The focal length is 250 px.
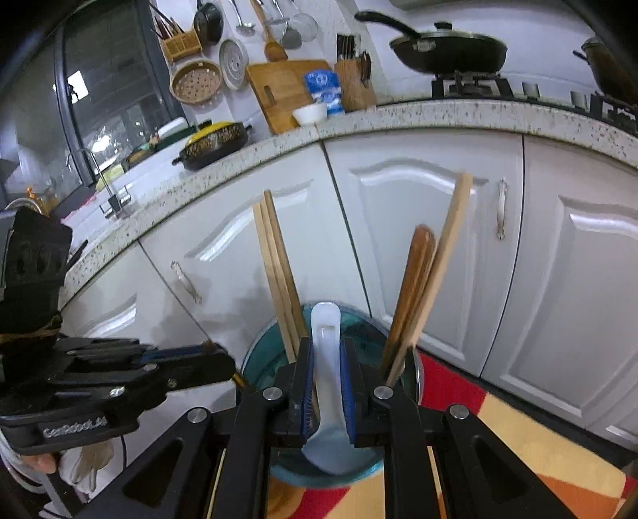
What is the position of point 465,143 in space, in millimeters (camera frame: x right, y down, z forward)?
(227, -220, 291)

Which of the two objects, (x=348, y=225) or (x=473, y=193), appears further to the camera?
(x=348, y=225)

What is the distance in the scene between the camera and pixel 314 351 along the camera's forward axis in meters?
0.117

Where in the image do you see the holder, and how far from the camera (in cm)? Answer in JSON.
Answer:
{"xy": [255, 359], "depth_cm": 17.0}

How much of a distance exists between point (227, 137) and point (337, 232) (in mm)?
467

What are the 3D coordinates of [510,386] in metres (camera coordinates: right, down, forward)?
(0.531, 0.290, 0.493)

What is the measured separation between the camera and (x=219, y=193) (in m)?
0.427

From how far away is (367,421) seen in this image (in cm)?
7.0

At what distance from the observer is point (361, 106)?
2.279 feet

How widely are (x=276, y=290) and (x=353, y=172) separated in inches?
17.97

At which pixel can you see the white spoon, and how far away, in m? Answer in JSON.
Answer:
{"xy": [325, 359], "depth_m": 0.115}

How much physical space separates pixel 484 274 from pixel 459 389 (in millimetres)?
298

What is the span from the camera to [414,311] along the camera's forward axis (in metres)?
0.117

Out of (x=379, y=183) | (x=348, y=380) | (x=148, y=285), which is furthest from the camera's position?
(x=379, y=183)

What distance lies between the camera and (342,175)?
56.1cm

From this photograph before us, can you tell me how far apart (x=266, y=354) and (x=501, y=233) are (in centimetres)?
40.6

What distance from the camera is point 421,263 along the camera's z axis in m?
0.102

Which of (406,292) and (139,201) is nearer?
(406,292)

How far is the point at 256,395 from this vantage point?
0.078 metres
